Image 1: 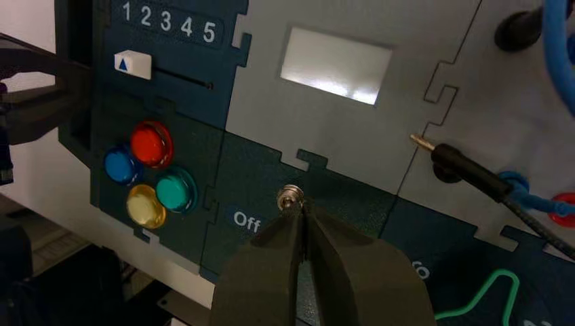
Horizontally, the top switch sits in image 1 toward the left.
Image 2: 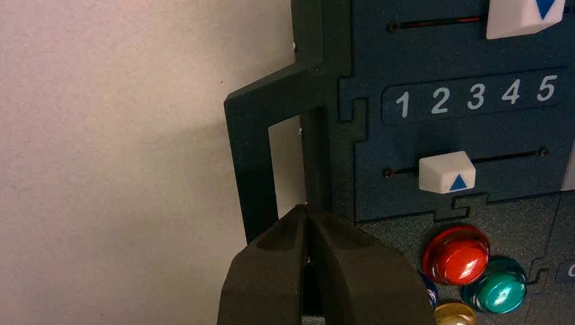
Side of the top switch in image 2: right.
